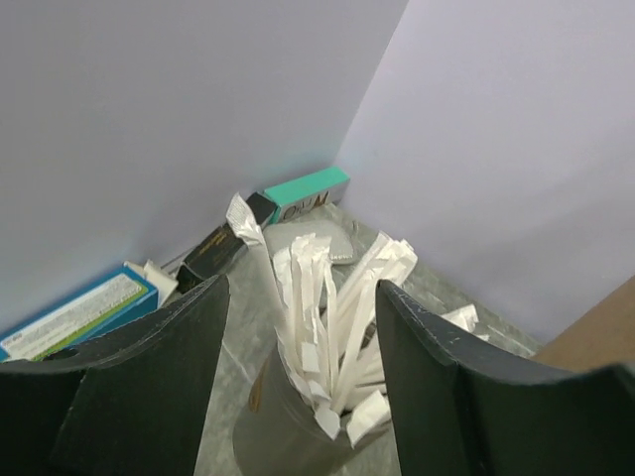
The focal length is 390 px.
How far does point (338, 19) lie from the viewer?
1.489 feet

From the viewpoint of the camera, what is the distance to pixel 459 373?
0.064m

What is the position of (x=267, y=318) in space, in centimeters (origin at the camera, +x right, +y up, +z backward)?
(-6.0, -9.7, -48.0)

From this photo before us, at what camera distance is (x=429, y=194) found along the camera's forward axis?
66.5cm

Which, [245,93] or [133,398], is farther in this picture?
[245,93]

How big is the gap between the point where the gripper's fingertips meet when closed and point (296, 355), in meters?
0.072

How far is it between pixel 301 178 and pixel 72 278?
0.374 meters

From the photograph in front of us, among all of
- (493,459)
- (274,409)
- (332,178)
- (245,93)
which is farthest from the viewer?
(332,178)

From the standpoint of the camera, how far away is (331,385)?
22.0 cm

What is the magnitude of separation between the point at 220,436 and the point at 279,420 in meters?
0.122

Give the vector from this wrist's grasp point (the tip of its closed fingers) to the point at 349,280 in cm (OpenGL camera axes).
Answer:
(3.2, -1.3, -15.3)

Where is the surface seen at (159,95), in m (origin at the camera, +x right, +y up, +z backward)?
(-0.128, 0.118, -0.315)

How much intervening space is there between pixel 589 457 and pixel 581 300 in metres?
0.708

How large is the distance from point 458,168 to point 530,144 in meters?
0.106

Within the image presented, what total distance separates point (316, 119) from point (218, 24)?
10.62 inches

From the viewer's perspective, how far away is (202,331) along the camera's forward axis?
0.119 meters

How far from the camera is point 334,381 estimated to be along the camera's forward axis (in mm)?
225

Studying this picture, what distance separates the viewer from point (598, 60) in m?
0.482

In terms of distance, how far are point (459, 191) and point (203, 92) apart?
0.444 metres

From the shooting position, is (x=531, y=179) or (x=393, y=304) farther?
(x=531, y=179)

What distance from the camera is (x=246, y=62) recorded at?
0.378 metres

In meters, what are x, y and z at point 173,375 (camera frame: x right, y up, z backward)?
(-0.035, -0.033, -0.095)

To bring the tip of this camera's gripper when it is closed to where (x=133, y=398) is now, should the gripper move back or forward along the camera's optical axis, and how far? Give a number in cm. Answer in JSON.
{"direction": "back", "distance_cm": 7.5}

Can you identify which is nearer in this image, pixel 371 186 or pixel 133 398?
pixel 133 398

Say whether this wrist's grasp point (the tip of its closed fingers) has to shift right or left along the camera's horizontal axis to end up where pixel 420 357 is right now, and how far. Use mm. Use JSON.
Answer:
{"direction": "right", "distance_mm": 29}

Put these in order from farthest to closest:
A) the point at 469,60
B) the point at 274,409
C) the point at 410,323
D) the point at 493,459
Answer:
the point at 469,60 > the point at 274,409 > the point at 410,323 > the point at 493,459

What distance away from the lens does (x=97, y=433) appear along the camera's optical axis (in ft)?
0.209
